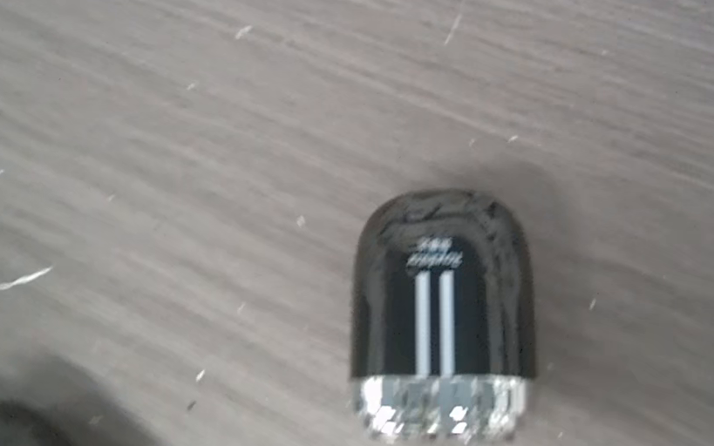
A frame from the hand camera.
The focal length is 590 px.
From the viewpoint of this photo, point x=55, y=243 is 24.4 centimeters away.
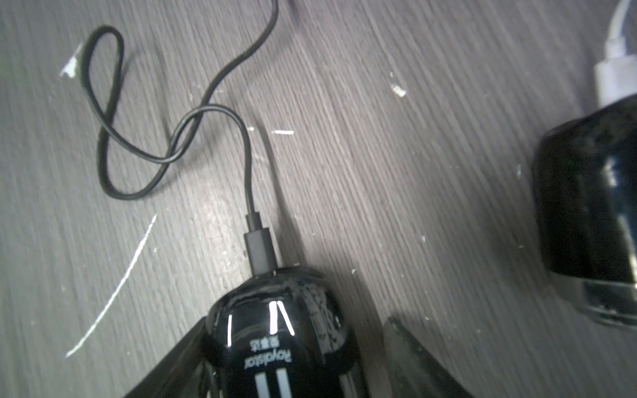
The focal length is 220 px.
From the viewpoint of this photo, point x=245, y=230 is 10.6 centimeters away.
